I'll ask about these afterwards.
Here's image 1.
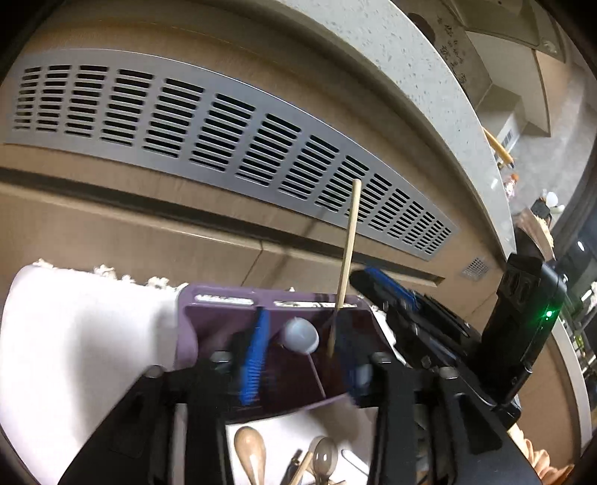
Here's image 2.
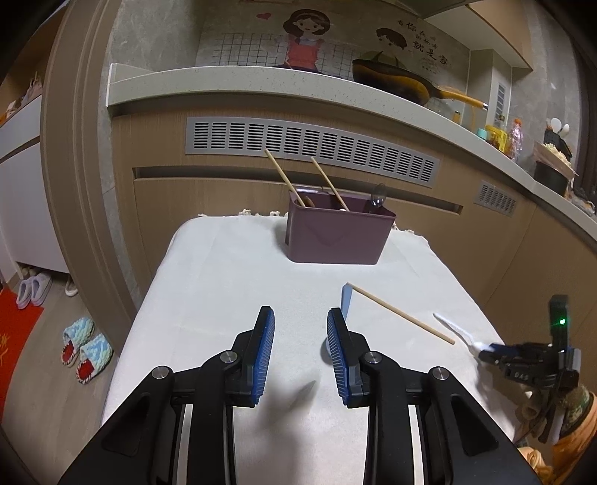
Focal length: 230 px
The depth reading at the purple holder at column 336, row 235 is 377 millimetres.
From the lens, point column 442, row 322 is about 312 millimetres away.
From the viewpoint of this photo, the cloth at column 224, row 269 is 347 millimetres away.
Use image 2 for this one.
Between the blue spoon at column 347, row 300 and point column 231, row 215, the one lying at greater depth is point column 231, row 215.
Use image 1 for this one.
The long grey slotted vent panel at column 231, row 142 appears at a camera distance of 141 millimetres.
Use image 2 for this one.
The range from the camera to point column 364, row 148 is 444 millimetres.
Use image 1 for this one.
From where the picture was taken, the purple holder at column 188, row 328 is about 117 millimetres away.
